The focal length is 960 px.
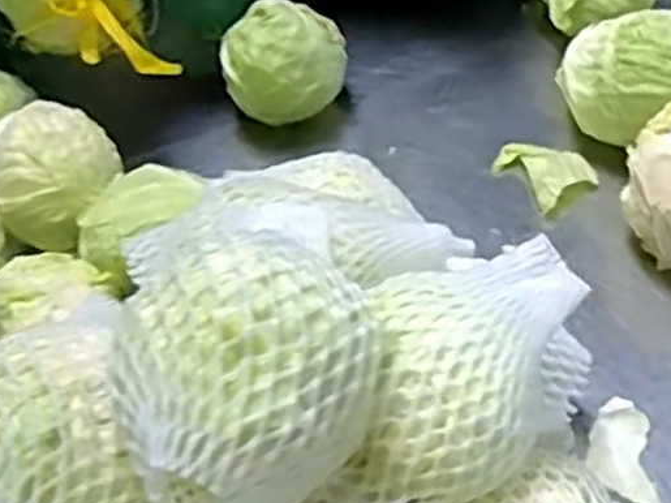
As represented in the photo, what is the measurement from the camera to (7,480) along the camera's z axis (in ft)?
1.549

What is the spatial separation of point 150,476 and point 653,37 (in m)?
0.525

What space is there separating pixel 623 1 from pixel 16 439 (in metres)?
0.650

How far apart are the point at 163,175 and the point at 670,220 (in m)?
0.375

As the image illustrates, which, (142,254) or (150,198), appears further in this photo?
(150,198)

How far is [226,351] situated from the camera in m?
0.426

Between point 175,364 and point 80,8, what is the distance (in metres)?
0.416

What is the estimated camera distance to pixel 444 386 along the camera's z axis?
0.485 m

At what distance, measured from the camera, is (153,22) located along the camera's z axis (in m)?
0.826

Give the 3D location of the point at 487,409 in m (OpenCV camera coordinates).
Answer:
(0.078, 0.080, 0.489)

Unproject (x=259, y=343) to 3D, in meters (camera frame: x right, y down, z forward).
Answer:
(-0.033, 0.040, 0.424)

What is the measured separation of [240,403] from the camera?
0.421 meters

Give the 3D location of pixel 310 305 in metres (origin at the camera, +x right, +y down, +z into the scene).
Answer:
(-0.011, 0.025, 0.447)

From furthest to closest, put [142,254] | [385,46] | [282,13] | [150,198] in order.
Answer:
[385,46] → [282,13] → [150,198] → [142,254]

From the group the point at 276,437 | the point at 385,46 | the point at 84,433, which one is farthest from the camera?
the point at 385,46

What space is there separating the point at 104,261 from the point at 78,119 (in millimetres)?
133

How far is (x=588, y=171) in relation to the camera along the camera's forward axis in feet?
2.619

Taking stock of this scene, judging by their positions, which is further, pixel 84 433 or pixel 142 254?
pixel 142 254

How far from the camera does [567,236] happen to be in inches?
31.25

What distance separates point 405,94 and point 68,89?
0.999 ft

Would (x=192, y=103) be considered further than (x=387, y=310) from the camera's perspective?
Yes

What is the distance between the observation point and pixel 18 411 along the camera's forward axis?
491 mm

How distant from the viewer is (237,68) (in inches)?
32.07
